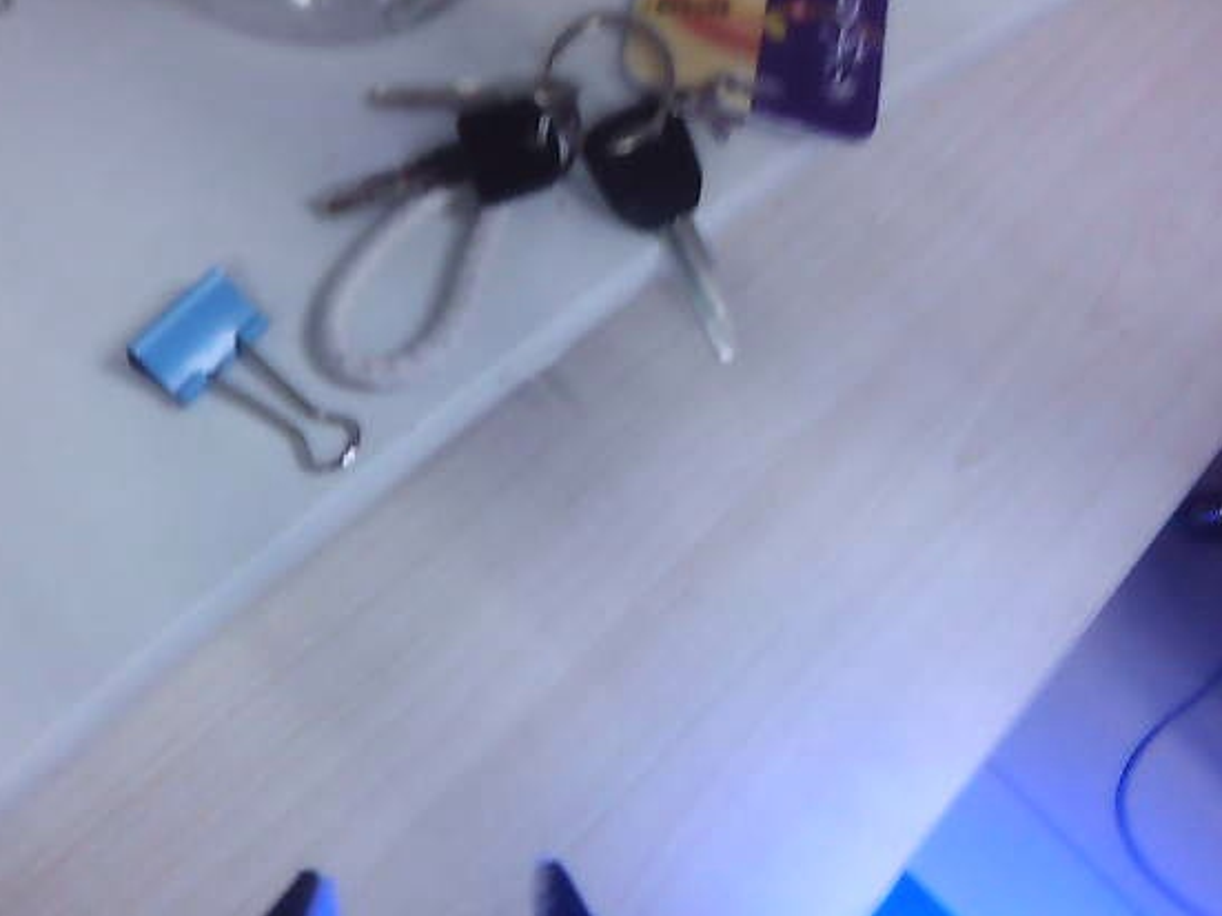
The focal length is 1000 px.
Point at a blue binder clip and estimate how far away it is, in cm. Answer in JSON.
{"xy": [214, 324], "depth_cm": 20.9}
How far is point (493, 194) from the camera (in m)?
0.228
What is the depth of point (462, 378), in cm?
22.2
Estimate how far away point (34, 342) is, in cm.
21.0
